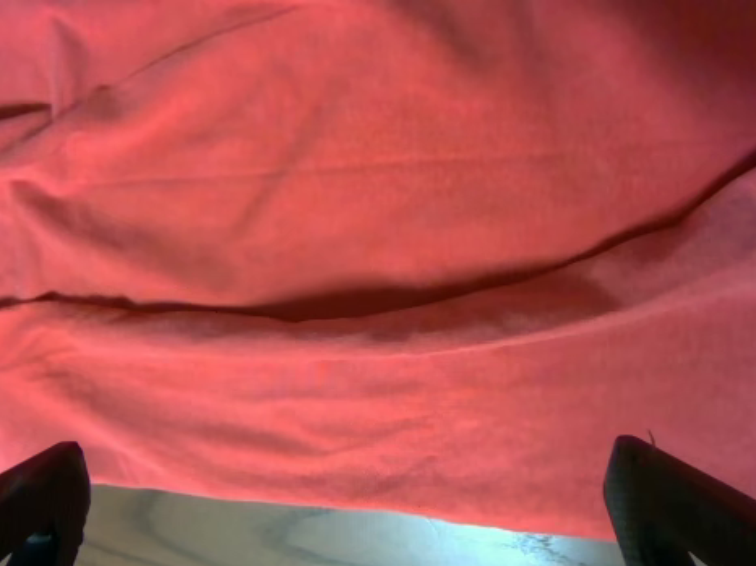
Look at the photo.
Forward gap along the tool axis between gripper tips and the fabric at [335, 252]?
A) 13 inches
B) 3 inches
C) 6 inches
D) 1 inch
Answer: C
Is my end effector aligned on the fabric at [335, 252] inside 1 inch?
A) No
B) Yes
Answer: B
